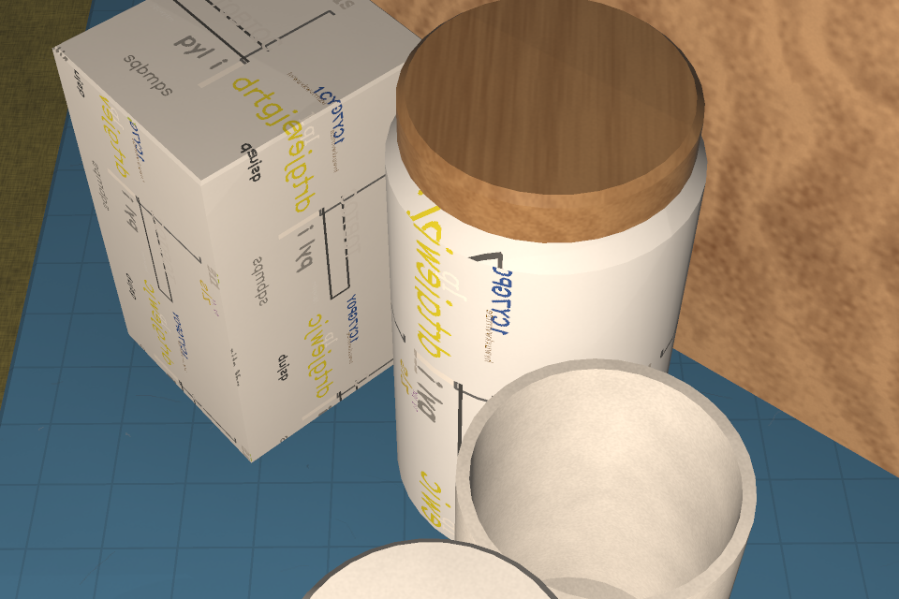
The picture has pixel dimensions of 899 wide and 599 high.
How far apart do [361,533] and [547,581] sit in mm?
56

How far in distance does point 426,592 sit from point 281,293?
136mm

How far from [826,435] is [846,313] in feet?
0.182

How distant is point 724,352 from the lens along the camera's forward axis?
0.458m

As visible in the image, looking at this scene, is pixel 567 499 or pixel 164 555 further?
pixel 164 555

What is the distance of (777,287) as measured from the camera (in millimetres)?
423

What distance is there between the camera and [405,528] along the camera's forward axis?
0.431 m

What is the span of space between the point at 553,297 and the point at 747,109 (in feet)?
0.313

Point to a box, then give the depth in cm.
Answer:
(245, 196), 36.5 cm

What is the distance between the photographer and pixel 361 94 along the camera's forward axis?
37.3 centimetres

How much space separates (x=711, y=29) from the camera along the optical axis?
0.377 metres

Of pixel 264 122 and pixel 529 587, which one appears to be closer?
pixel 529 587

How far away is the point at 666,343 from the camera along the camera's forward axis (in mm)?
368

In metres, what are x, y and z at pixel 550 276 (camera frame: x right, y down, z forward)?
(0.022, -0.005, 0.321)

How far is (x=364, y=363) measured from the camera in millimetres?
455

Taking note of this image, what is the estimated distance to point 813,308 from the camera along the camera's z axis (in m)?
0.419

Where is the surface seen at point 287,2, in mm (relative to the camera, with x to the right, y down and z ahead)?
(-43, -80, 393)

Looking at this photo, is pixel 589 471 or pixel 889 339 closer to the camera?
pixel 589 471
